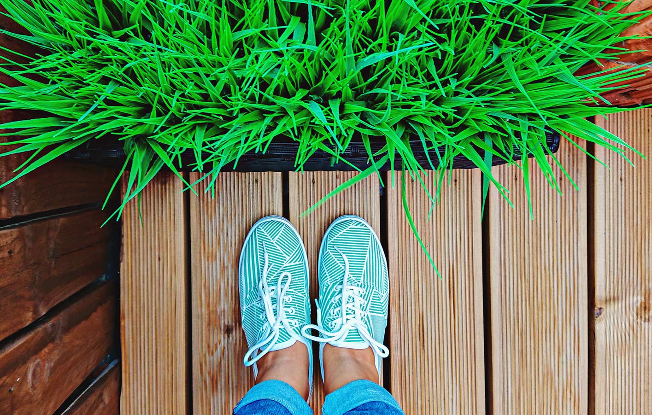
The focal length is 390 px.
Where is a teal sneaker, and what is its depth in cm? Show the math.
Position in the image: (273, 290)
Edges: (257, 373), (273, 215)
Apparent size = √((273 - 257)² + (373 - 215)²) = 159 px
True size ≈ 20.0 cm
Depth = focal length × true size / apparent size = 390 × 20.0 / 159 = 49.1 cm
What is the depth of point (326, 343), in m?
0.487
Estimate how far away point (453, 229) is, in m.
0.498
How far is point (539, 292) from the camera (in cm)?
50.4
